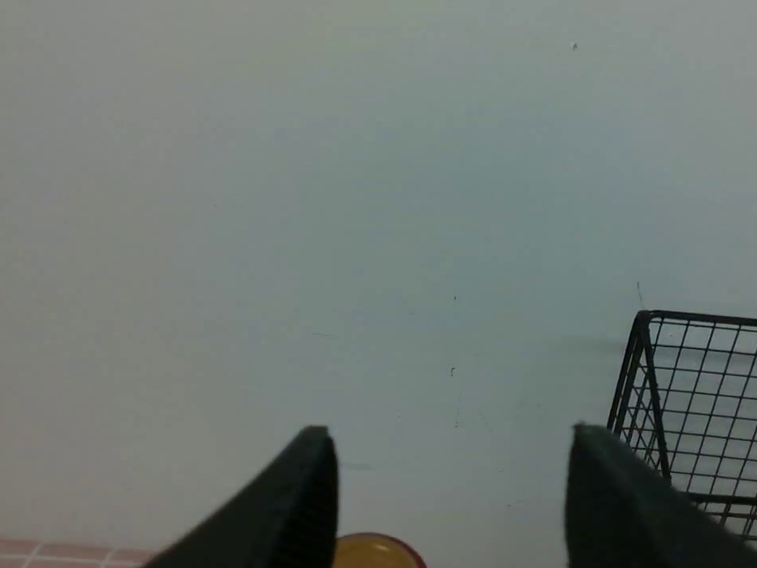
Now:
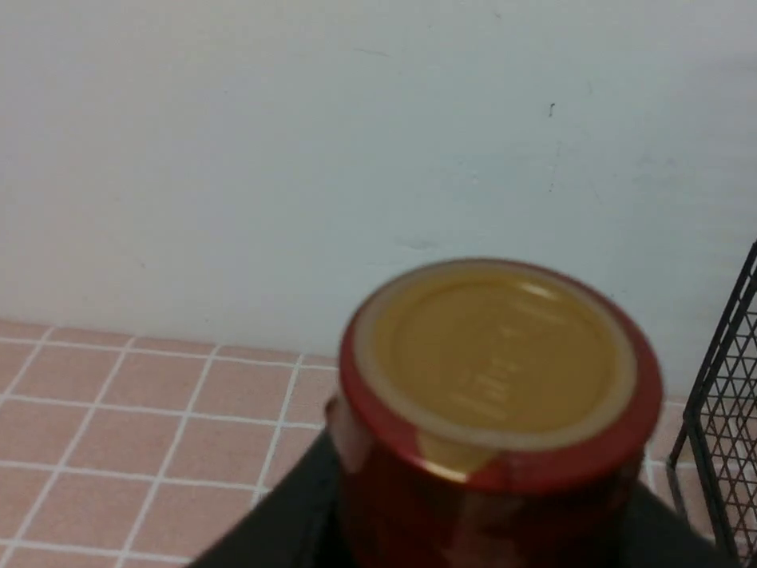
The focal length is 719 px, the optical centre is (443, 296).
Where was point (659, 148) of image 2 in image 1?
[536, 394]
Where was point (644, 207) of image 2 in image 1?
[529, 435]
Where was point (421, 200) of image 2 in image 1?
[360, 432]
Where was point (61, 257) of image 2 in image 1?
[59, 483]
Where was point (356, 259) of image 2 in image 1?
hidden
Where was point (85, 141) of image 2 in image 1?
[96, 393]
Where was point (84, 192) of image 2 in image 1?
[88, 431]
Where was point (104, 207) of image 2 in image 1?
[102, 442]
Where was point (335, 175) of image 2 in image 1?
[293, 414]
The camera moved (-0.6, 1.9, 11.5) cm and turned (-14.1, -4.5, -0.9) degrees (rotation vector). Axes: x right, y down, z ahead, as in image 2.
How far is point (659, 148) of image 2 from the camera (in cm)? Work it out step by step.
Same point in image 1: (536, 394)
Lens distortion: small
With the camera's turn undone = (536, 394) rotated by (14.1, 4.5, 0.9) degrees = (594, 218)
Shift in y = 218 - 148 = 70 px
Pixels from centre = 218 - 296 = -78 px
Depth = (focal length * move down - pixels from centre * move ahead) / shift = (719 * 1.9 - (-78) * 11.5) / 70 = (1366.1 - (-897)) / 70 = 2263.1 / 70 = 32.3 cm
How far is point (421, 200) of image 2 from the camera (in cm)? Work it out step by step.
Same point in image 1: (360, 432)
Lens distortion: small
With the camera's turn undone = (360, 432) rotated by (14.1, 4.5, 0.9) degrees = (417, 252)
Shift in y = 252 - 200 = 52 px
Pixels from centre = 252 - 296 = -44 px
Depth = (focal length * move down - pixels from centre * move ahead) / shift = (719 * 1.9 - (-44) * 11.5) / 52 = (1366.1 - (-506)) / 52 = 1872.1 / 52 = 36.0 cm
